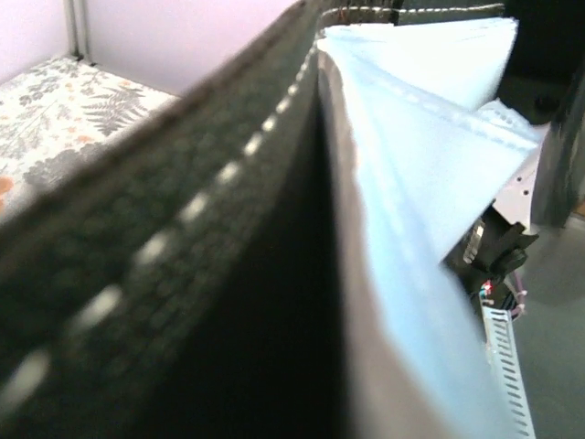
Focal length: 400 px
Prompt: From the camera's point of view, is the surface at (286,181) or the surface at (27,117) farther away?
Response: The surface at (27,117).

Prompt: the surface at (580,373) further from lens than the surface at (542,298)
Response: No.

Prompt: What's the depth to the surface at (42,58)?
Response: Approximately 28.0 in.

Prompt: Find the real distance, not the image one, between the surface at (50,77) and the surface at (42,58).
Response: Approximately 2.4 in.

